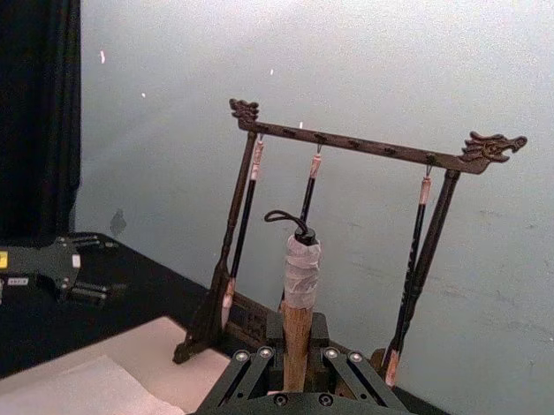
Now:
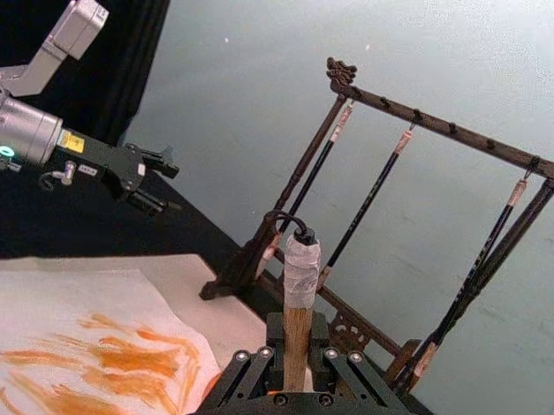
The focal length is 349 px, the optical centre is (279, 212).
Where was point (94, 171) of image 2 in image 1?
[26, 280]
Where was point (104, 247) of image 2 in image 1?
[65, 343]
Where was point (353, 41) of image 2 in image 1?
[259, 68]
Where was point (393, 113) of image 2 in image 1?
[300, 139]
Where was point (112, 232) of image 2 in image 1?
[72, 323]
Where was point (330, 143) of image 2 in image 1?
[252, 182]
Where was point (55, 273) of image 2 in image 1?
[11, 393]
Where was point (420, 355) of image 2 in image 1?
[386, 364]
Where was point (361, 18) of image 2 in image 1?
[259, 44]
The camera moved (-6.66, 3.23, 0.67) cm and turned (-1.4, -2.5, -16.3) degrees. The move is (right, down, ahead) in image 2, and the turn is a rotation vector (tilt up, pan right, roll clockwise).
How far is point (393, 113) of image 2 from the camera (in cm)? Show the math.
In image 1: (300, 139)
Lens distortion: small
Corrected for the turn = (300, 139) rotated by (1.4, 2.5, 16.3) degrees = (336, 141)
Disparity in x = 336 - 393 = -57 px
Pixels from centre = 336 - 279 = 57 px
Depth = (focal length * move right - pixels from centre * move ahead) / disparity = (349 * (-6.66) - 57 * 0.67) / (-57) = (-2324.34 - 38.19) / (-57) = -2362.53 / (-57) = 41.4 cm
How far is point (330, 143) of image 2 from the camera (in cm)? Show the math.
In image 1: (252, 182)
Lens distortion: small
Corrected for the turn = (252, 182) rotated by (1.4, 2.5, 16.3) degrees = (278, 169)
Disparity in x = 278 - 330 = -52 px
Pixels from centre = 278 - 279 = -1 px
Depth = (focal length * move right - pixels from centre * move ahead) / disparity = (349 * (-6.66) - (-1) * 0.67) / (-52) = (-2324.34 - (-0.67)) / (-52) = -2323.67 / (-52) = 44.7 cm
